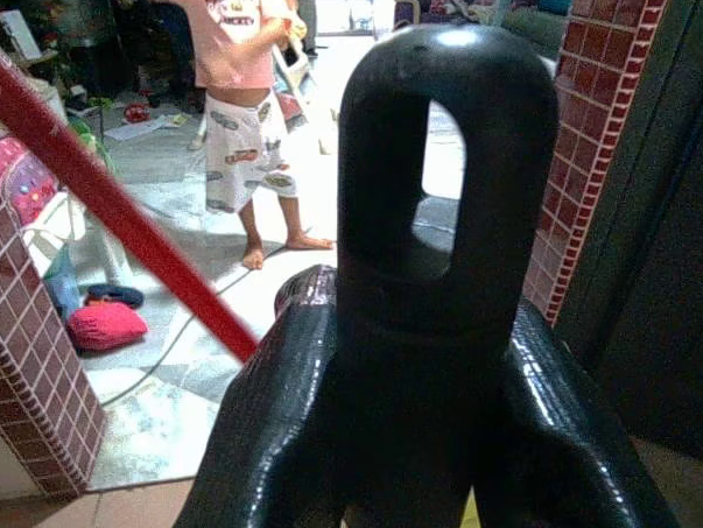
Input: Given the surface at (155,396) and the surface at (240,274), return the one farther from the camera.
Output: the surface at (240,274)
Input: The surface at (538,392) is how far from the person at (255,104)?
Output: 129.2cm
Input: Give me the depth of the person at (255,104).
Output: 124.3cm
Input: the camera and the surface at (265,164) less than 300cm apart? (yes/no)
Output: yes
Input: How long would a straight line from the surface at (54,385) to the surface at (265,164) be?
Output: 77.2cm
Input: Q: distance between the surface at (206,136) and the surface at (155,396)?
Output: 69.5cm
